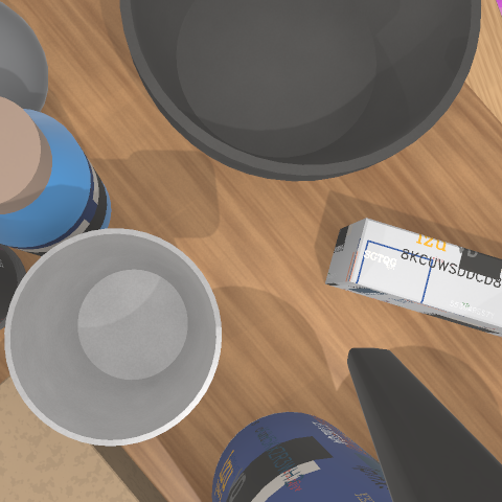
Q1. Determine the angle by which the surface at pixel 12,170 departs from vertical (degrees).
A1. 90°

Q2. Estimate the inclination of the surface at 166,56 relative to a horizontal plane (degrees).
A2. 60°

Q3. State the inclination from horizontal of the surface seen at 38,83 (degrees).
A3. 79°

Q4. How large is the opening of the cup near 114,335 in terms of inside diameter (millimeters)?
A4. 61 mm

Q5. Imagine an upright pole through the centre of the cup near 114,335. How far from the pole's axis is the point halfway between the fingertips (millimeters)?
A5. 12 mm

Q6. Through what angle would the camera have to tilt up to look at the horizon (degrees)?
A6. 80°

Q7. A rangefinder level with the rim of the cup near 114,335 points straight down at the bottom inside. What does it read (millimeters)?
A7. 68 mm

